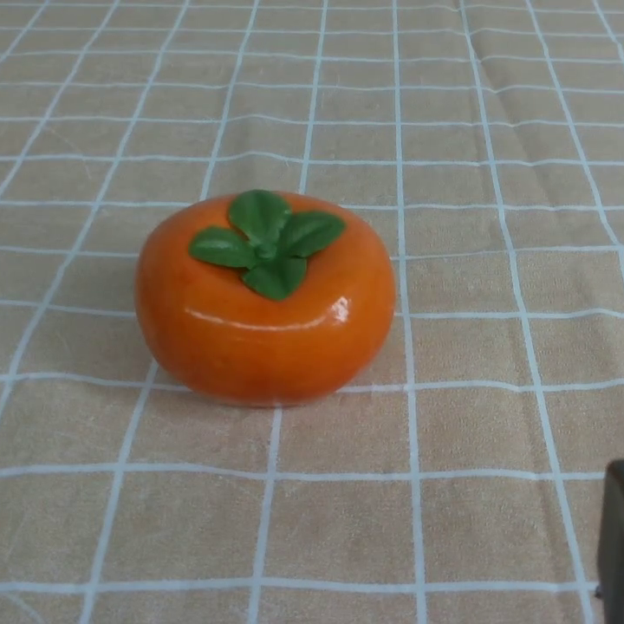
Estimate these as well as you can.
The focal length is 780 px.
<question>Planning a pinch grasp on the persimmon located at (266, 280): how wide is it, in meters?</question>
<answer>Something like 0.087 m.</answer>
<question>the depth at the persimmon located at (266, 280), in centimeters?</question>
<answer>Looks like 25.4 cm.</answer>
